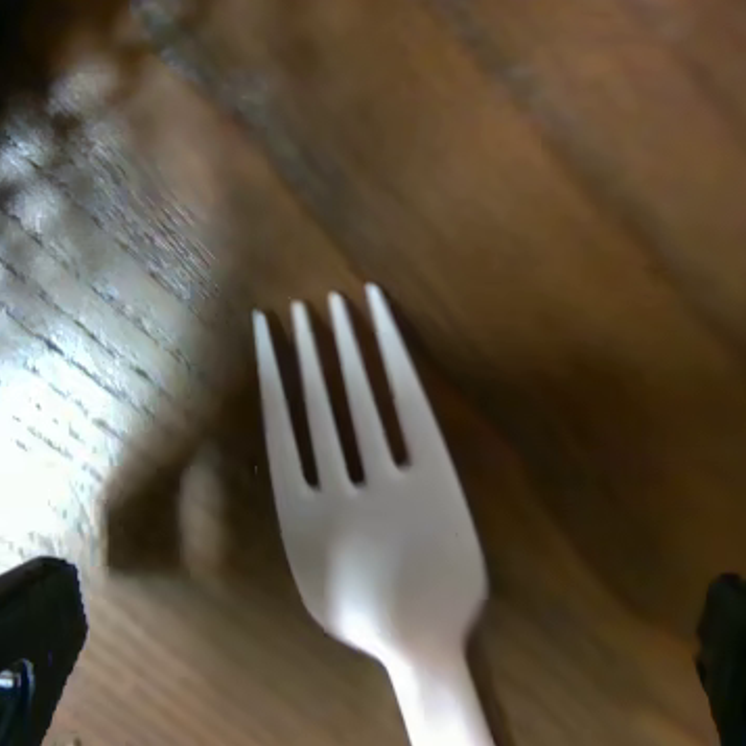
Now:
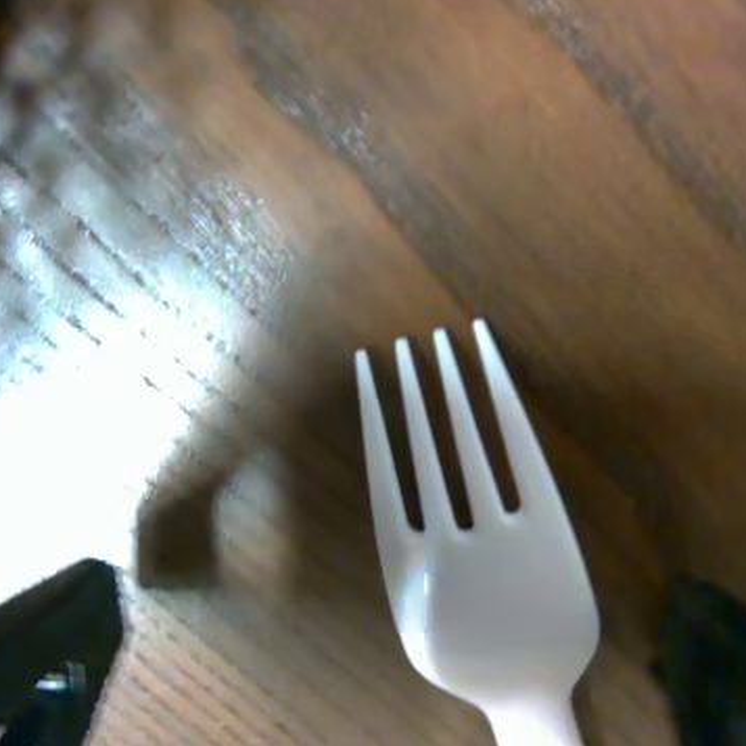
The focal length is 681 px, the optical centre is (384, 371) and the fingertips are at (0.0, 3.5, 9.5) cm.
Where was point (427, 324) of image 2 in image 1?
[324, 290]
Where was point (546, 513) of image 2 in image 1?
[433, 466]
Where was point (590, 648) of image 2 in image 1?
[476, 595]
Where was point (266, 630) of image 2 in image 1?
[209, 618]
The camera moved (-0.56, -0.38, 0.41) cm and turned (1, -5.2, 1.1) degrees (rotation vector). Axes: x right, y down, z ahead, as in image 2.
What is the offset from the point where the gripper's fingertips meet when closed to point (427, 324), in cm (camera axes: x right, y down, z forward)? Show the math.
Match in image 1: (324, 290)
Lens distortion: small
Without the rotation = (324, 290) rotated by (-1, 5.2, -1.1) degrees = (385, 303)
Parallax in x = 385 - 427 = -42 px
Pixels from centre = 385 - 384 = 1 px
Depth = (focal length * move right - pixels from centre * move ahead) / parallax = (681 * (-0.56) - 1 * 0.41) / (-42) = (-381.36 - 0.41) / (-42) = -381.77 / (-42) = 9.1 cm
Right of the camera = (x - centre x) * depth / focal length = (427 - 384) * 9.1 / 681 = 0.6 cm
Down from the camera = (y - centre y) * depth / focal length = (324 - 371) * 9.1 / 681 = -0.6 cm
From the fingertips = (right, down, depth) - fingertips = (0.6, -0.6, 9.1) - (0.0, 3.5, 9.5) = (0.6, -4.1, -0.4) cm
If I closed now, would that point be between the fingertips? no
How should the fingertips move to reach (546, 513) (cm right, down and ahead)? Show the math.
Match in image 1: (433, 466)
Lens distortion: small
Without the rotation = (433, 466) rotated by (-1, 5.2, -1.1) degrees = (498, 478)
Parallax in x = 498 - 546 = -48 px
Pixels from centre = 498 - 384 = 114 px
Depth = (focal length * move right - pixels from centre * move ahead) / parallax = (681 * (-0.56) - 114 * 0.41) / (-48) = (-381.36 - 46.74) / (-48) = -428.1 / (-48) = 8.9 cm
Right of the camera = (x - centre x) * depth / focal length = (546 - 384) * 8.9 / 681 = 2.1 cm
Down from the camera = (y - centre y) * depth / focal length = (513 - 371) * 8.9 / 681 = 1.9 cm
From the fingertips = (right, down, depth) - fingertips = (2.1, 1.9, 8.9) - (0.0, 3.5, 9.5) = (2.1, -1.6, -0.6) cm
If I closed now, would that point be between the fingertips? maybe
